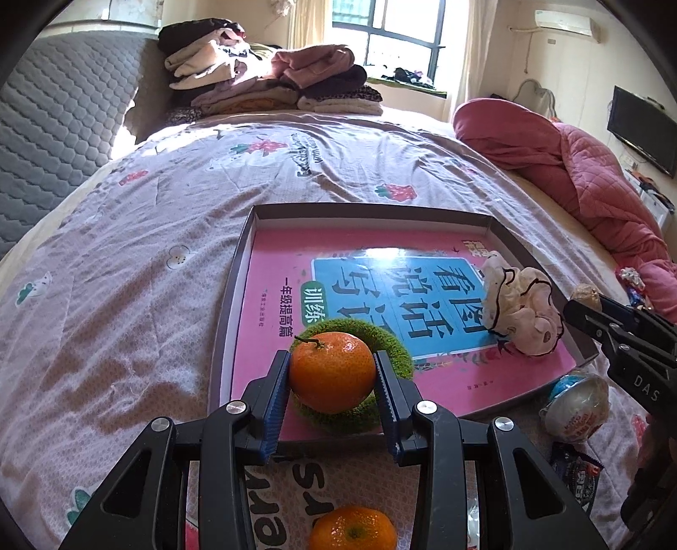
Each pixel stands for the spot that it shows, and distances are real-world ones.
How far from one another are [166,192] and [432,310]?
15.43 inches

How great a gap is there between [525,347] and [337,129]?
26.22 inches

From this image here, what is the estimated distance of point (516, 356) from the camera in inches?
6.80

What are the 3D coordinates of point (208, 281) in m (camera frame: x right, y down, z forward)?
(-0.110, -0.008, 0.209)

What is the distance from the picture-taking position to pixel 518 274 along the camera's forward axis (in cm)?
17.2

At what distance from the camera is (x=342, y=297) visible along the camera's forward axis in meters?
0.210

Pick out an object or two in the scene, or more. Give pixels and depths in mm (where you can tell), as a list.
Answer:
- foil-wrapped ball (577,406)
- tangerine (332,372): 98 mm
- dark snack packet (575,468)
- shallow box (368,210): 277 mm
- green fuzzy ring (393,343)

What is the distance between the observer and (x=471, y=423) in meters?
0.070

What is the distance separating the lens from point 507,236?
0.893 ft

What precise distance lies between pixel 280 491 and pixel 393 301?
16.2 centimetres

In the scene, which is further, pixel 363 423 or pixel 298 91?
pixel 298 91

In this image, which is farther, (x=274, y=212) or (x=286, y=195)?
(x=286, y=195)

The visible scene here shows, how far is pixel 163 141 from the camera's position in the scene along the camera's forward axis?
52.0cm

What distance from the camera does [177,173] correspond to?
36.3 centimetres

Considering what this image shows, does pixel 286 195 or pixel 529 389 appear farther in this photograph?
pixel 286 195

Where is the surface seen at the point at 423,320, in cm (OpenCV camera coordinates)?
(7.0, 2.3, 19.6)

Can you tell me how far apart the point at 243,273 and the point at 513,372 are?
23.4 cm

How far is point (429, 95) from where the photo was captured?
6.932 ft
